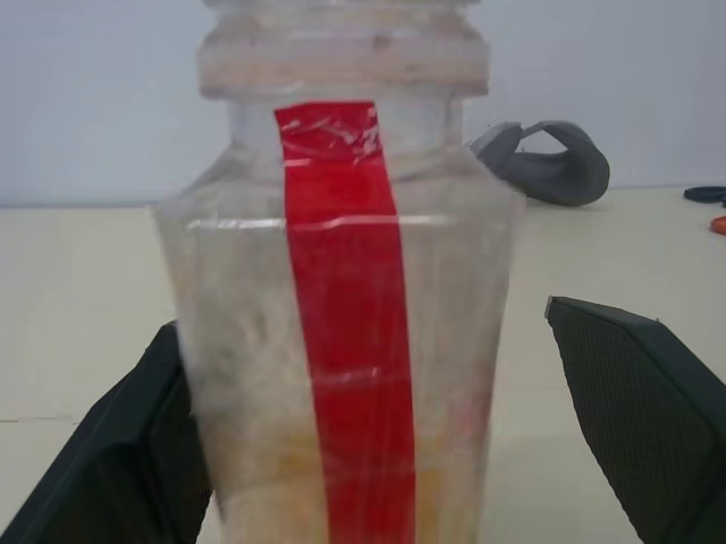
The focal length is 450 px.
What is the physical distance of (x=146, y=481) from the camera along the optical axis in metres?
0.06

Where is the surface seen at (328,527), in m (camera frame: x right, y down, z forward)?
(-0.006, 0.042, 0.075)

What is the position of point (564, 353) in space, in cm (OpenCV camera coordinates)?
(4.3, 1.6, 9.4)

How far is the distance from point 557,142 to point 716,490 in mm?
490

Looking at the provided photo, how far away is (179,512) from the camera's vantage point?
6.6 centimetres

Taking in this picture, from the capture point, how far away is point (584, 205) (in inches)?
20.21

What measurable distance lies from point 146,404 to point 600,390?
0.246 feet

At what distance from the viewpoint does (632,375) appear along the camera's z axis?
0.232ft

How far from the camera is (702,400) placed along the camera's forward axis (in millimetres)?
60

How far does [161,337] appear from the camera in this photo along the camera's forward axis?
0.08 metres

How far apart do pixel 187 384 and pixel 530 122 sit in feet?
1.72

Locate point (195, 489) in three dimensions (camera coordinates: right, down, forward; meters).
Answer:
(-0.026, 0.033, 0.070)

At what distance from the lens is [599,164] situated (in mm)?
463

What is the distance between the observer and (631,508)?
7.0 cm

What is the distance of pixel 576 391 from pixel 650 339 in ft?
0.07

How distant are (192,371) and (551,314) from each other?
7.5 cm

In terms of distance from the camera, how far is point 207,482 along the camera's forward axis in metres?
0.07
